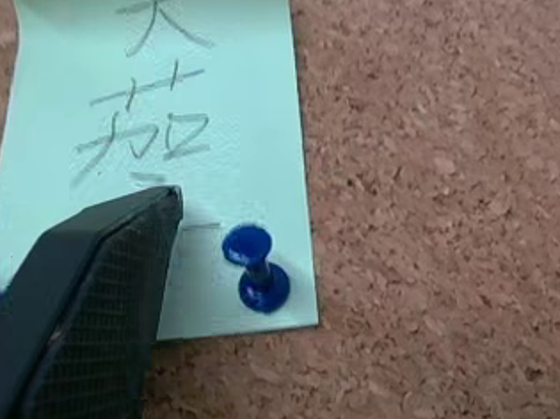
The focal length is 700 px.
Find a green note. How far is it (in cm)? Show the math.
Position in the image: (153, 71)
Edges: (0, 154), (299, 127)
Size in pixels = √((299 - 0)² + (154 - 127)²) = 300 px
Physical size ≈ 5.0 cm
Depth = focal length × physical size / size in pixels = 700 × 5.0 / 300 = 11.7 cm
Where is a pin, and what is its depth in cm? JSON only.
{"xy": [265, 284], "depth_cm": 9.7}
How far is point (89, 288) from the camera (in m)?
0.07
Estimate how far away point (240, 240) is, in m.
0.09
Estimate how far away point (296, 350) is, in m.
0.10
